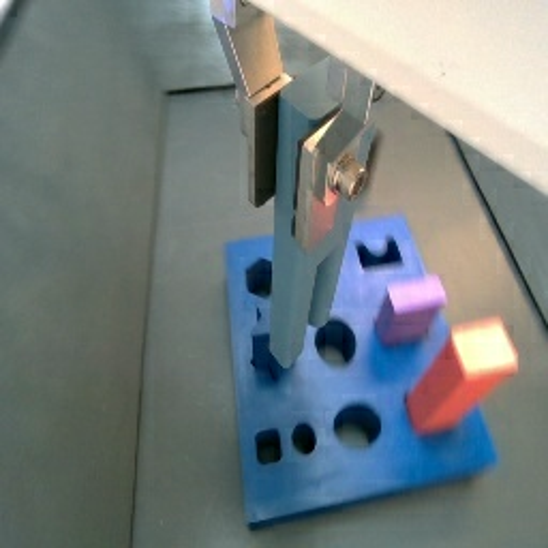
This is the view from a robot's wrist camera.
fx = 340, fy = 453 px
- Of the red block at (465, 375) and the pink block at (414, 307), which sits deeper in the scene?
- The pink block
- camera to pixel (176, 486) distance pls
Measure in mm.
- 333 mm
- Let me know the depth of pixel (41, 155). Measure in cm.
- 37.7 cm
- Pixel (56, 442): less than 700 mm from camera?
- Yes
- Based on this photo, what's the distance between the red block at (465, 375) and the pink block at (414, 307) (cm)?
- 8.4 cm
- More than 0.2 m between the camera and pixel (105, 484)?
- Yes
